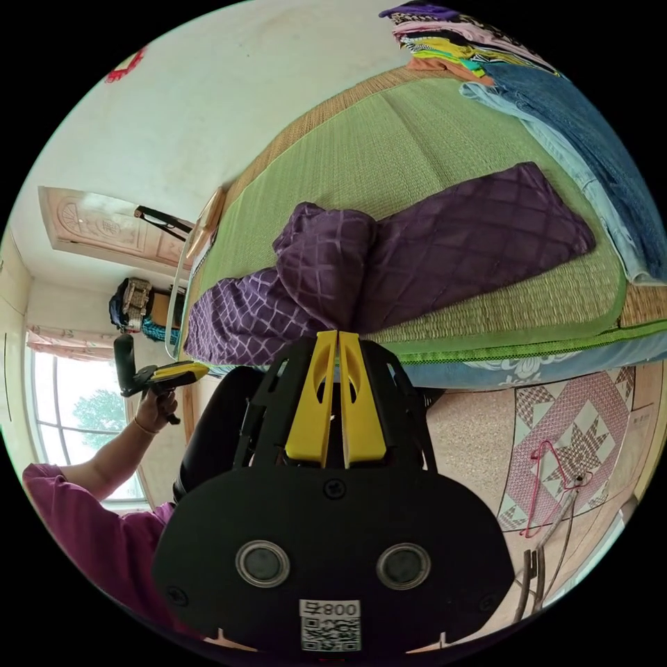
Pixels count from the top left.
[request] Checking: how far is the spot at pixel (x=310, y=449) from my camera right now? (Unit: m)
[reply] 0.061 m.
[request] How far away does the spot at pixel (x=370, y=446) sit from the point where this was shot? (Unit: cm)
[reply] 6.2 cm.
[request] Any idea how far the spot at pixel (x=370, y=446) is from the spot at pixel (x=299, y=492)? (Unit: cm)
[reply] 2.9 cm.
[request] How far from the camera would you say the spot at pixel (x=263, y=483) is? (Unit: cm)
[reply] 4.4 cm.
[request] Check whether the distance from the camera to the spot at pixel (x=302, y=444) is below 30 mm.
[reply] No.
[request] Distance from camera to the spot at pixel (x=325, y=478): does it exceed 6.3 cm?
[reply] No.
